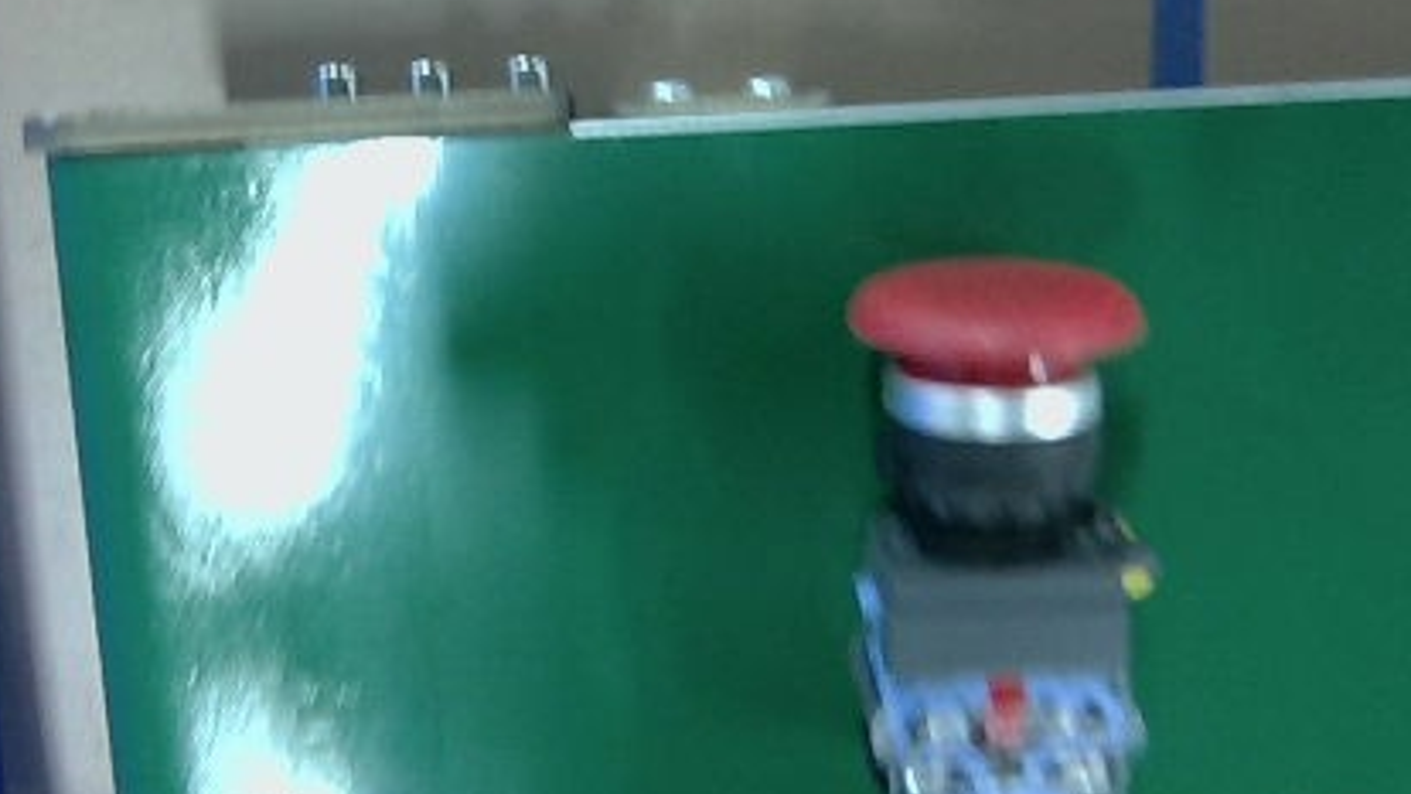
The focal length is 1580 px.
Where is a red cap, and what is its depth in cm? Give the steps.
Location: (979, 322)
Edges: (850, 320), (1143, 320)
Size in the image = 1143 - 850 = 293 px
Actual size ≈ 4.3 cm
Distance = focal length · actual size / size in the image = 1580 · 4.3 / 293 = 23.2 cm
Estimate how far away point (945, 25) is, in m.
0.300
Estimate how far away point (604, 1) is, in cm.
29.8
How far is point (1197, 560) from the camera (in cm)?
24.5
